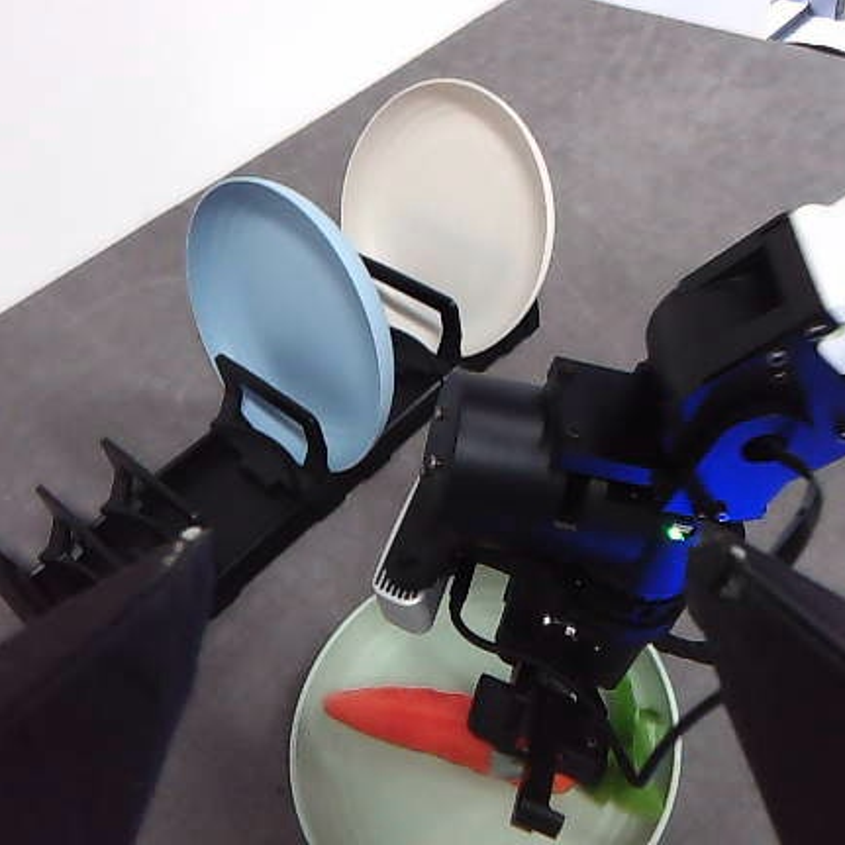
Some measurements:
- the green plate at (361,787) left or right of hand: left
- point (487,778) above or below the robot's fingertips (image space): below
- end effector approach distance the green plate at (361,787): 25.0 centimetres
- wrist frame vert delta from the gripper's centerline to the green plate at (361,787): down: 29.6 centimetres
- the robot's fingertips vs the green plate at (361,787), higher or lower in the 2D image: higher
